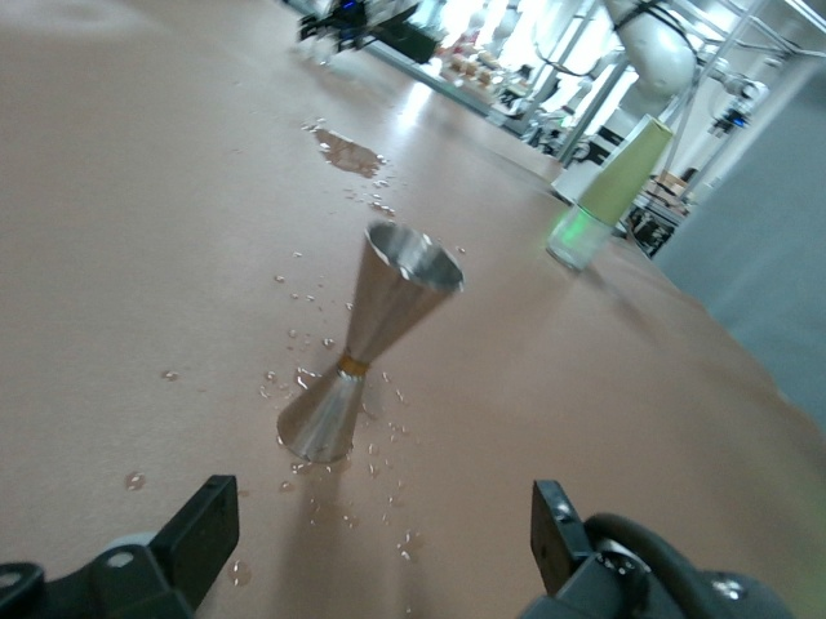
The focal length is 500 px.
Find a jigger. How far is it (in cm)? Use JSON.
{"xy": [408, 274], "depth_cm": 19.6}
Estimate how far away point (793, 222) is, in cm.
157.4
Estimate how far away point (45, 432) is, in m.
0.20
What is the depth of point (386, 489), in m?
0.26
